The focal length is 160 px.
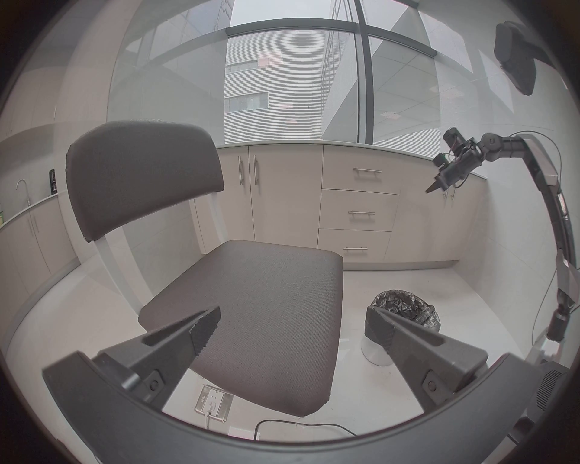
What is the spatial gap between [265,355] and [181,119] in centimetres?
110.9

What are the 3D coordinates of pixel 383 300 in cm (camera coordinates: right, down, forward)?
(35.2, 25.3, 51.0)

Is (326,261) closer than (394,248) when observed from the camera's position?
Yes

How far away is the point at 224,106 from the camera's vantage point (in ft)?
3.433

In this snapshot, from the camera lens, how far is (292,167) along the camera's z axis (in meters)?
0.752

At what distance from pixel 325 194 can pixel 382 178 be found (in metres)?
0.321

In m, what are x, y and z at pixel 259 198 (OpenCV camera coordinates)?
(-0.169, -0.189, 0.831)

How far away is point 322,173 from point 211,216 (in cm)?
68.7

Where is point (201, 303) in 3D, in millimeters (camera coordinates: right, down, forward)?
(-166, 130, 252)

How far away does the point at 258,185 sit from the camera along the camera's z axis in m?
0.799

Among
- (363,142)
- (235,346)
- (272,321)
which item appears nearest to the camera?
(235,346)

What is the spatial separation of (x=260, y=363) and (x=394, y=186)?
0.932 metres

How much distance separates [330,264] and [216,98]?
142.2cm

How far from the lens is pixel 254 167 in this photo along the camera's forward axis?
2.486 feet

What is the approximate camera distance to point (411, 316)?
45.1cm

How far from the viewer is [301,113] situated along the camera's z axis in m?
1.034

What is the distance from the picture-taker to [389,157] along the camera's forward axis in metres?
0.677

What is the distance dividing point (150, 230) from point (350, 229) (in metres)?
1.042

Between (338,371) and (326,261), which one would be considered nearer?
(326,261)

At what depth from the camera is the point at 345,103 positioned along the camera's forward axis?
1.005 meters

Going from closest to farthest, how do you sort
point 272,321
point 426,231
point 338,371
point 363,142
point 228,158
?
point 272,321
point 338,371
point 228,158
point 426,231
point 363,142

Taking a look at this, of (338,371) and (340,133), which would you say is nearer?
(338,371)

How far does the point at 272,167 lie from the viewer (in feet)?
2.485
